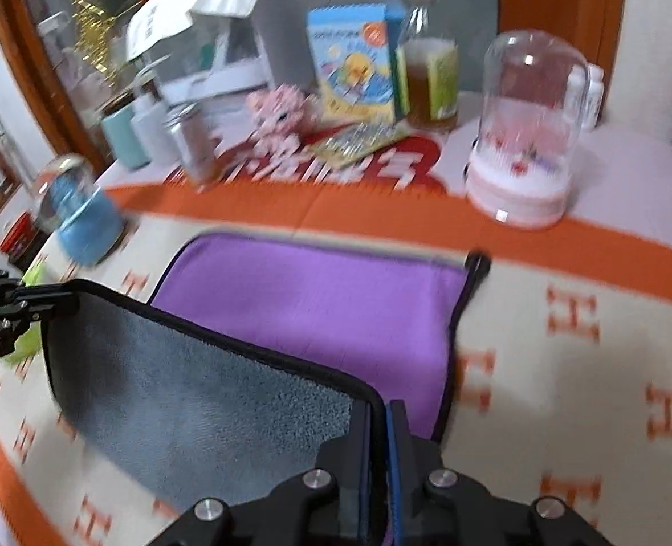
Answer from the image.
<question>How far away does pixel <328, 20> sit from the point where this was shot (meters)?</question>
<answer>Its depth is about 0.372 meters.</answer>
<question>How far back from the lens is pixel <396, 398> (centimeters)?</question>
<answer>It's about 21.2 centimeters away.</answer>
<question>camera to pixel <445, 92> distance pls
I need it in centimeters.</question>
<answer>Looks like 37.0 centimeters.</answer>
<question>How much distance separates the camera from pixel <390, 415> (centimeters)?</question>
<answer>Close to 10.5 centimeters.</answer>
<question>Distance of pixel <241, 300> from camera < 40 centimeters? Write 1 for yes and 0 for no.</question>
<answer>1</answer>
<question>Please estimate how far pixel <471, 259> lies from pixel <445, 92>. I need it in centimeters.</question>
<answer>About 23.3 centimeters.</answer>
